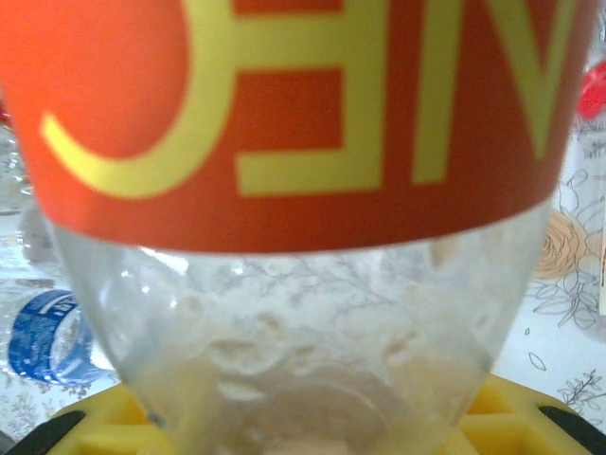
<question>From the surface at <589, 293>, how far is the surface at <572, 184>?</question>
<answer>5.7 cm.</answer>
<question>Looking at this photo, what's the depth of the surface at <68, 398>?</question>
<answer>30.4 cm.</answer>
<question>Is the surface at <525, 364> out past 9 cm from the camera? Write 1 for yes and 0 for no.</question>
<answer>1</answer>
<question>Depth-wise, which is further back, the surface at <36, 308> or the surface at <534, 421>?</question>
<answer>The surface at <36, 308>.</answer>
